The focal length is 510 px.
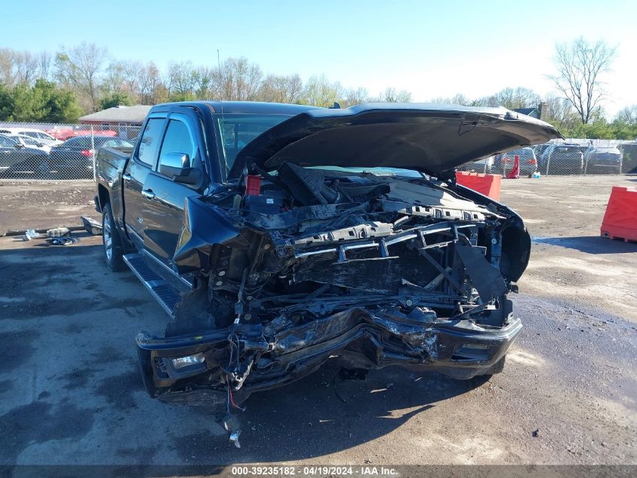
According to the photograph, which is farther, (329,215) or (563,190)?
(563,190)

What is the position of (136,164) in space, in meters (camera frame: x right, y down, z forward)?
(-2.02, -0.82, 5.71)

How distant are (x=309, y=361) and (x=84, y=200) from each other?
476 inches

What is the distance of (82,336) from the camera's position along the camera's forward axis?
4920 mm

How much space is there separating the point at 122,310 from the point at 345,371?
297 cm

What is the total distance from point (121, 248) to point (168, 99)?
148ft

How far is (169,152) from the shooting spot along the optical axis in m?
4.78

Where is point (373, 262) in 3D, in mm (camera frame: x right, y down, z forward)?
(378, 161, 3543)

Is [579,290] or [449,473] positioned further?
[579,290]

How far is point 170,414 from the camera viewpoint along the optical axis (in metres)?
3.64

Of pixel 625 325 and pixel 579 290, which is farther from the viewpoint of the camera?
pixel 579 290

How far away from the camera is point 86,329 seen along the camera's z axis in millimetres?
5080

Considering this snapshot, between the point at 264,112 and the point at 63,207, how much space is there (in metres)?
9.48

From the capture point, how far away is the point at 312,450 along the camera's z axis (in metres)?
3.25

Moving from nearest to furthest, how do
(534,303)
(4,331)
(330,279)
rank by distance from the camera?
(330,279), (4,331), (534,303)

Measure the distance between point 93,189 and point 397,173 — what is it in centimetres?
1330

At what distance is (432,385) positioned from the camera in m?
4.20

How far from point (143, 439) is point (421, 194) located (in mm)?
2553

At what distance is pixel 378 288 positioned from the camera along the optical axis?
11.8ft

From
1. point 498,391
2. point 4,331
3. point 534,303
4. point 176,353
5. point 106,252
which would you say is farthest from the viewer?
point 106,252

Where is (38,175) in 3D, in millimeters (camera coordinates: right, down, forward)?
(-9567, -2164, 17509)

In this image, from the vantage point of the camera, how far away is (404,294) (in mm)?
3618

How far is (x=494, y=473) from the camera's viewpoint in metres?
3.07
